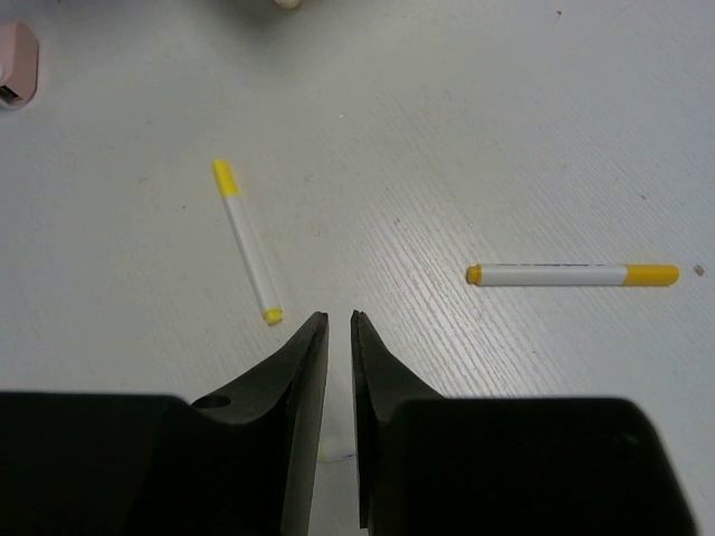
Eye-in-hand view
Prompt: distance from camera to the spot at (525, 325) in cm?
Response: 27

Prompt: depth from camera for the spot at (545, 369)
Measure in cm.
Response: 26

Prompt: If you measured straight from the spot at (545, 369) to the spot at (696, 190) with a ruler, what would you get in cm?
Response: 15

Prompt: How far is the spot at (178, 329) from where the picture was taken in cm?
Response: 29

